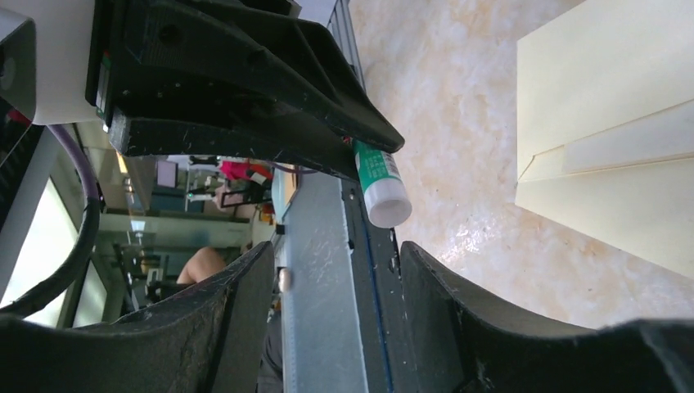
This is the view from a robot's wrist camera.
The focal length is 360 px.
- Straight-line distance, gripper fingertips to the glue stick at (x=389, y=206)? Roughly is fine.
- about 3 centimeters
